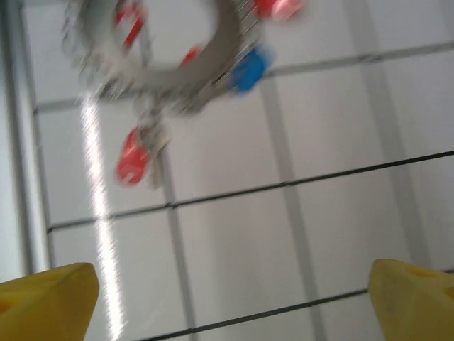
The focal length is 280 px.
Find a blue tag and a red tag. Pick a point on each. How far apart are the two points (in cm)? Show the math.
Blue tag: at (248, 69), depth ≈ 24.5 cm
Red tag: at (131, 160), depth ≈ 23.1 cm
Difference across the image ≈ 12.6 cm
Depth difference = 24.5 - 23.1 = 1.4 cm
Straight-line distance = √(difference across the image² + depth difference²) = √(12.6² + 1.4²) = 12.7 cm
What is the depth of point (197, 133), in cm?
23.7
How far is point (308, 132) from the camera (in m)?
0.24
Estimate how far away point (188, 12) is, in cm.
24.9
